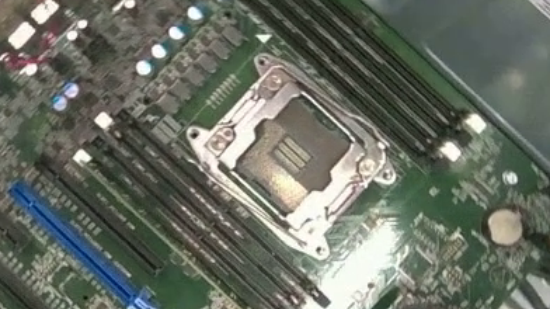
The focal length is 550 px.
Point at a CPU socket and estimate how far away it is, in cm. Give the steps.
Position in the image: (286, 152)
Edges: (237, 103), (349, 202)
Apparent span = sqrt((349 - 237)**2 + (202 - 103)**2) = 149 px
True span ~ 8.2 cm
Distance from the camera = focal length * true span / apparent span = 550 * 8.2 / 149 = 30.3 cm
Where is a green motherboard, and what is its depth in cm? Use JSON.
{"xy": [171, 30], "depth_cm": 30.1}
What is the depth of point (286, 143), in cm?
30.5
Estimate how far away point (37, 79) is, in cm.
30.8
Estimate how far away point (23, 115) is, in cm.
30.7
